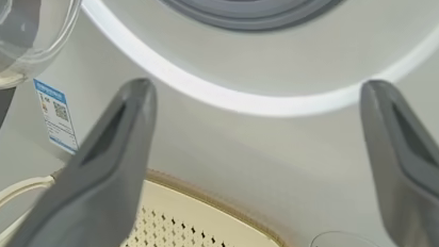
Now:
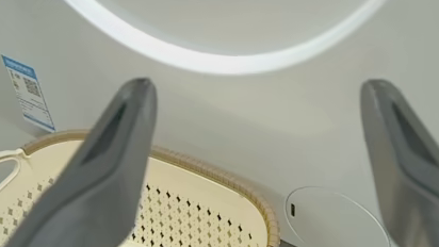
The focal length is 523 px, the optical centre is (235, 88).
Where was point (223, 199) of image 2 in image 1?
[248, 239]
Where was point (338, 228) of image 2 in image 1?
out of view
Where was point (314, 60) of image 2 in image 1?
[351, 108]
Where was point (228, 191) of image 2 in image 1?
[255, 231]
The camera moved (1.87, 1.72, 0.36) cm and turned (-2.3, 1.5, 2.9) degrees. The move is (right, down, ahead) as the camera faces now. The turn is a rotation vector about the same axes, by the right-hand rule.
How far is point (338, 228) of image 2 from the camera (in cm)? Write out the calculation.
In image 1: out of view, so can't triangulate
Depth ≈ 51.9 cm
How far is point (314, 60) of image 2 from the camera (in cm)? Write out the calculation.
In image 1: (351, 108)
Lens distortion: small
Corrected for the turn = (351, 108) rotated by (2.3, -1.5, -2.9) degrees = (337, 81)
Shift in x = 337 - 314 = 23 px
Pixels from centre = 337 - 235 = 102 px
Depth = (focal length × move right - pixels from centre × move ahead) / shift = (523 × 1.87 - 102 × 0.36) / 23 = (978.01 - 36.72) / 23 = 941.29 / 23 = 40.9 cm
